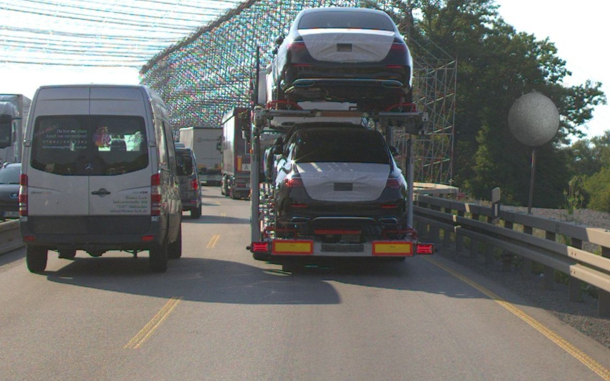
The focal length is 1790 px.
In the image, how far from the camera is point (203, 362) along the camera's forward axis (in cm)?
1370

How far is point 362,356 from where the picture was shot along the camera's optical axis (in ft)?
47.2

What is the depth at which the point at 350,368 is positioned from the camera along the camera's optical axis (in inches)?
533

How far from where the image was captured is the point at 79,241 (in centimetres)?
2386

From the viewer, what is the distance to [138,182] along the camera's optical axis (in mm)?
23892

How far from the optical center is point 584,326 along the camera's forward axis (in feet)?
56.3

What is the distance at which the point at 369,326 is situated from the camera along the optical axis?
1692 cm

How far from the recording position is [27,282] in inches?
899

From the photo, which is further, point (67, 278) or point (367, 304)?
point (67, 278)

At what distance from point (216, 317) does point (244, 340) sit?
7.28ft

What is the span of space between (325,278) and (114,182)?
3082mm

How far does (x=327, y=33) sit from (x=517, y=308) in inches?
244

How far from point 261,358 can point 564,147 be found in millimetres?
13809

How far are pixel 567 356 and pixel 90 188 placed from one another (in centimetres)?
1067

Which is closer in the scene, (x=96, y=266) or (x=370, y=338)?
(x=370, y=338)

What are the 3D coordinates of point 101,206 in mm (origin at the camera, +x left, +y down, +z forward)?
(2708, 216, 23923)

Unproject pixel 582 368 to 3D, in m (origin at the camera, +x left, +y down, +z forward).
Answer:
(-2.14, 1.37, 13.73)

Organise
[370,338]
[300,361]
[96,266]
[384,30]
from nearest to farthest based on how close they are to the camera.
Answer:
[300,361], [370,338], [384,30], [96,266]

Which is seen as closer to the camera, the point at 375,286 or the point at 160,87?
the point at 375,286

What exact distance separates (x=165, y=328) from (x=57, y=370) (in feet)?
10.8

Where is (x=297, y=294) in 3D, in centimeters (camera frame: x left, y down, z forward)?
(8, 121, 2092)

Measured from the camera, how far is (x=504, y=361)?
14.2 m

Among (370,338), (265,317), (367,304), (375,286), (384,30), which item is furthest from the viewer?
(384,30)
